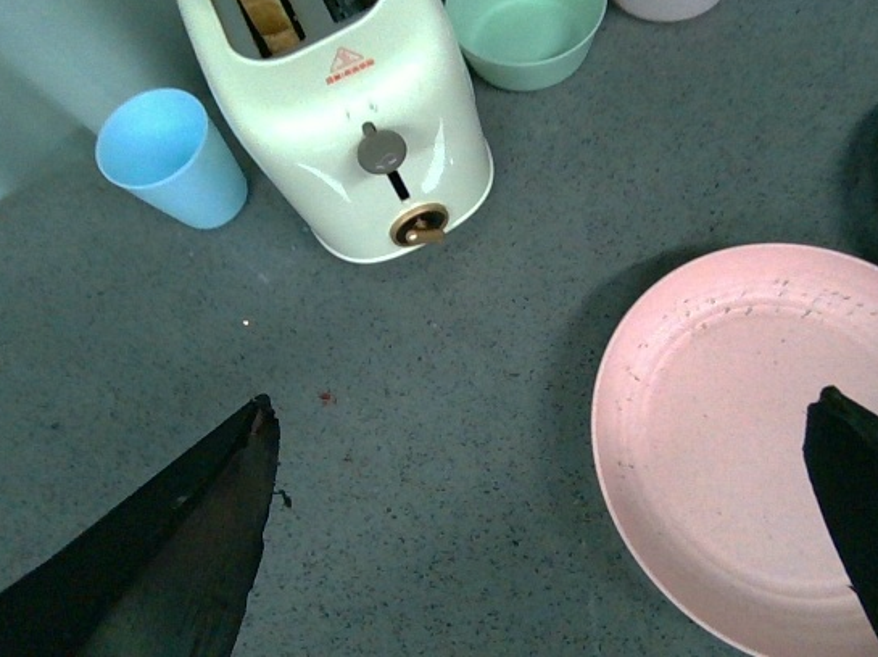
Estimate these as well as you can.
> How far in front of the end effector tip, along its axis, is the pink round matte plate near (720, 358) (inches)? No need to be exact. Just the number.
9
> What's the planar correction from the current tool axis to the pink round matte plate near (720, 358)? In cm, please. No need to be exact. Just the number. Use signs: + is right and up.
(14, -17)
